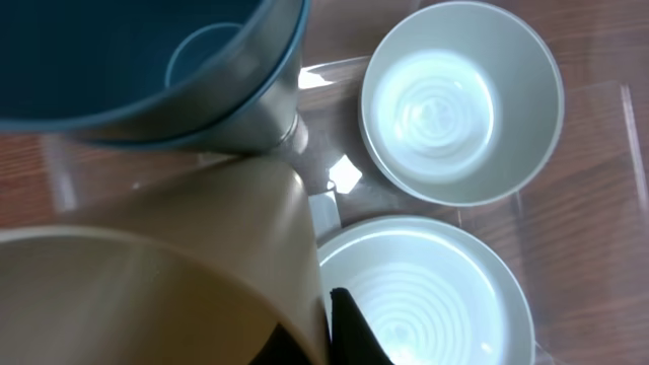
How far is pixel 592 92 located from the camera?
0.275 m

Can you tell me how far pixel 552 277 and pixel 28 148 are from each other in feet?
1.422

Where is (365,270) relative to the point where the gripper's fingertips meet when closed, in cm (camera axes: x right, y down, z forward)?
(3.1, 3.1, 15.0)

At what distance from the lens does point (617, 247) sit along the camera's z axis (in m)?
0.276

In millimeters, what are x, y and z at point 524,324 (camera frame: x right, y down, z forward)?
(144, 102, 236)

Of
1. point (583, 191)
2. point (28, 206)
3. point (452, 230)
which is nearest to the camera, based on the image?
point (452, 230)

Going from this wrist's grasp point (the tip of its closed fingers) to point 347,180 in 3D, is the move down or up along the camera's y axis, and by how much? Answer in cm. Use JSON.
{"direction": "up", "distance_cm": 3.6}

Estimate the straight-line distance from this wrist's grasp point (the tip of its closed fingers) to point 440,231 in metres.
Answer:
0.162

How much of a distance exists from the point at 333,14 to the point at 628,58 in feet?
0.828

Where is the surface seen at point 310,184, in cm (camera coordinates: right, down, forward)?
(-1.2, 0.0, 25.9)

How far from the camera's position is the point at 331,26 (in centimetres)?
25.9

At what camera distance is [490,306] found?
0.813 feet

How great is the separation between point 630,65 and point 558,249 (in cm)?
16.8

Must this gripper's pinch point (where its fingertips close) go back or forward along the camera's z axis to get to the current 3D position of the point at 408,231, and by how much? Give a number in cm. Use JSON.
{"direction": "forward", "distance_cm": 14.3}

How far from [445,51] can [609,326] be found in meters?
0.269

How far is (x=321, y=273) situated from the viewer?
24.2cm

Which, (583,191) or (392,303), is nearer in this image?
(392,303)

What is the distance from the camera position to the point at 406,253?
9.59 inches

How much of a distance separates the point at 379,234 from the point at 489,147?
10.0 centimetres

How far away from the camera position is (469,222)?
0.269 meters

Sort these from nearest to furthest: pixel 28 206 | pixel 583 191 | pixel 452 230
pixel 452 230 → pixel 28 206 → pixel 583 191

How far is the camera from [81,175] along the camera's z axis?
255mm

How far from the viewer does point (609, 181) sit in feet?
0.904

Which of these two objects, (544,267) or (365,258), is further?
(544,267)

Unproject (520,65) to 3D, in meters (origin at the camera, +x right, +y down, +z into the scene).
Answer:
(0.125, -0.076, 0.209)

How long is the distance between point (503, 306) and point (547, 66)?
169mm

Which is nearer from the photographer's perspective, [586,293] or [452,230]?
[452,230]
